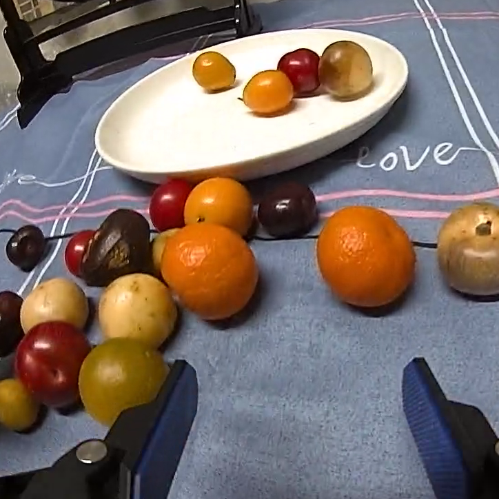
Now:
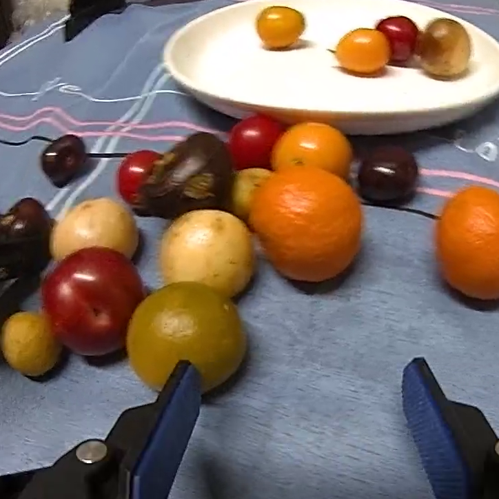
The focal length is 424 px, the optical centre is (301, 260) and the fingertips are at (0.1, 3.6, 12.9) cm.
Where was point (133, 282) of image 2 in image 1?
[82, 344]
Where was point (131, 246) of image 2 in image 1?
[82, 315]
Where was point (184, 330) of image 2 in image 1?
[116, 377]
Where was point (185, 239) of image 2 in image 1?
[112, 303]
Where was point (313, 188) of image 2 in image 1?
[201, 242]
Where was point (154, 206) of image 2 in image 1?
[91, 279]
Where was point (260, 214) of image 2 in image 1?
[166, 271]
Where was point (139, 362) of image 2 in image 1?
[90, 407]
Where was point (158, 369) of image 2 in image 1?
[104, 410]
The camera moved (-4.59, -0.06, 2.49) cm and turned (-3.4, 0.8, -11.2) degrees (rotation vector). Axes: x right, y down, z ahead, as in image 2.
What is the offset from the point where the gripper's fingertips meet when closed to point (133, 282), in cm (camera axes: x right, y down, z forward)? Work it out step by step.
Match in image 1: (82, 344)
Lens distortion: too large to triangulate
Depth by eye ≈ 14.5 cm
Right of the camera ≈ -6.1 cm
Down from the camera ≈ 0.8 cm
Offset = (right, down, depth) − fingertips = (-6.1, 0.8, 14.5) − (0.1, 3.6, 12.9) = (-6.2, -2.8, 1.6) cm
Is that point where the fingertips would close? no
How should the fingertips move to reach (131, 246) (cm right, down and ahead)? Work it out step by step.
Match in image 1: (82, 315)
Lens distortion: too large to triangulate
Depth by eye ≈ 17.6 cm
Right of the camera ≈ -7.5 cm
Down from the camera ≈ -0.6 cm
Offset = (right, down, depth) − fingertips = (-7.5, -0.6, 17.6) − (0.1, 3.6, 12.9) = (-7.6, -4.2, 4.7) cm
Is that point where the fingertips would close? no
